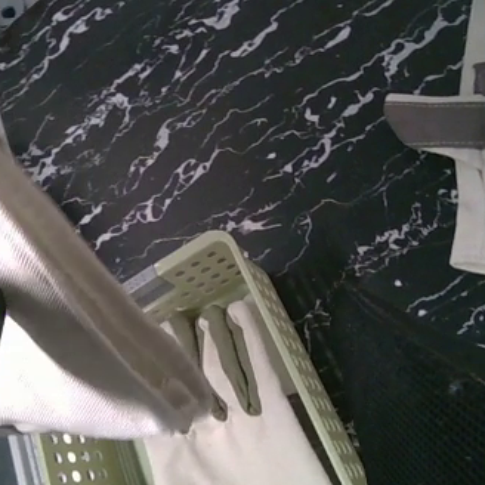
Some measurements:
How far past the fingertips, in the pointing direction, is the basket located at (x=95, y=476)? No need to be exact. About 6 centimetres, forward only.
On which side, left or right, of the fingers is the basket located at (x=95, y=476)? Should be left.
